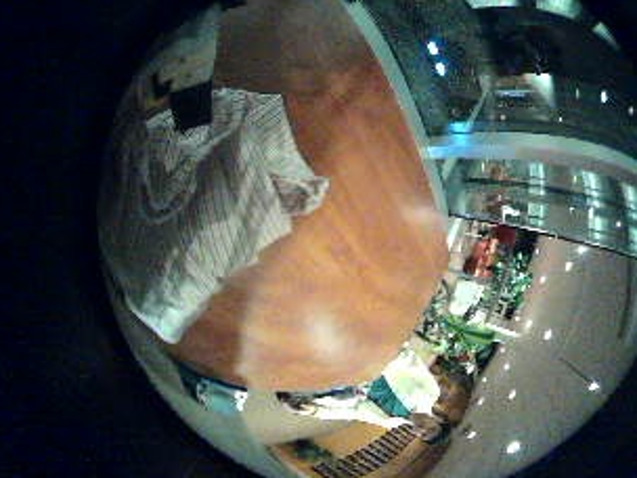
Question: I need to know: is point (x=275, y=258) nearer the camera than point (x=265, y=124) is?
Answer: nope

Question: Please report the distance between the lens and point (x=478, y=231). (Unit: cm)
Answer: 285.3

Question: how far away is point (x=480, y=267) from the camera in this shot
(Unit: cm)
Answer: 272.0

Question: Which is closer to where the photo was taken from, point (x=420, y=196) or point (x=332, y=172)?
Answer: point (x=332, y=172)

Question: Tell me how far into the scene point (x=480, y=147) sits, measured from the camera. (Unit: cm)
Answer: 32.6

